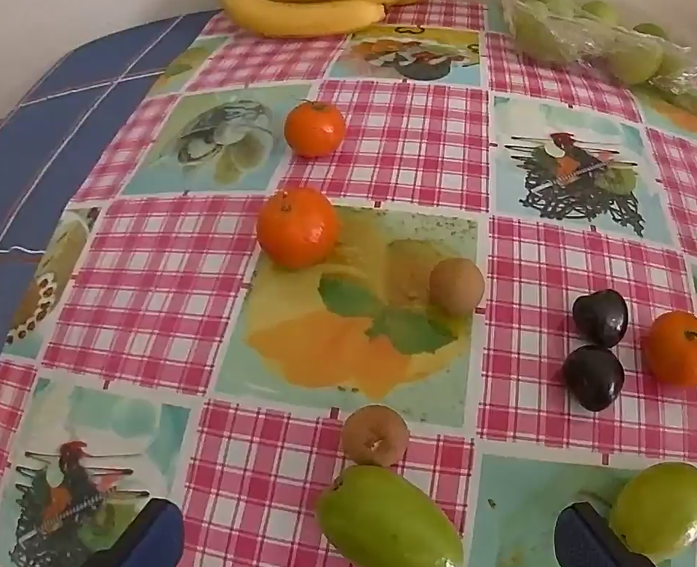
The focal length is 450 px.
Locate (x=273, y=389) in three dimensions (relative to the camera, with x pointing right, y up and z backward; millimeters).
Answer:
(-33, -46, -191)

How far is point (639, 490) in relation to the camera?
12.6 centimetres

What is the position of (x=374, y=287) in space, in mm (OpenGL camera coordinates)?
(12, -2, -214)

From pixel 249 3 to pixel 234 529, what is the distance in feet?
1.388

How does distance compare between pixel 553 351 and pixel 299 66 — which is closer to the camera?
pixel 553 351

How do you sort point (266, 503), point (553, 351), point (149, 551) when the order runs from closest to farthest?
point (149, 551) → point (266, 503) → point (553, 351)

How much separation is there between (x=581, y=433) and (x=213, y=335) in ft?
0.576

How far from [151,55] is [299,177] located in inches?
11.93

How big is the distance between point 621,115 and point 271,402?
0.311m

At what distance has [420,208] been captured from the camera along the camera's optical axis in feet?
0.781

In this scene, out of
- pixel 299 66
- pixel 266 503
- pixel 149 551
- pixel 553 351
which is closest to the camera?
pixel 149 551

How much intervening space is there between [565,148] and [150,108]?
0.320 meters

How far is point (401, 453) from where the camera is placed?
157mm

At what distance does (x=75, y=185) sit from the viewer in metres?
0.299

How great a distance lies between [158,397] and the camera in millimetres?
194

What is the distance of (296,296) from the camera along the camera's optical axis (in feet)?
0.708

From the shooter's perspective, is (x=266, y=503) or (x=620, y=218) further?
(x=620, y=218)

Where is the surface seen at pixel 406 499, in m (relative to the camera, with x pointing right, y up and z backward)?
(0.019, -0.071, -0.134)

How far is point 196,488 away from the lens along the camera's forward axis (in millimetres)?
169

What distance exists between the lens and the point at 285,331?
8.11 inches

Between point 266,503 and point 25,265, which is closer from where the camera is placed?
point 266,503

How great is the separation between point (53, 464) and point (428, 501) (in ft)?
0.613

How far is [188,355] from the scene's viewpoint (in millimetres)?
205
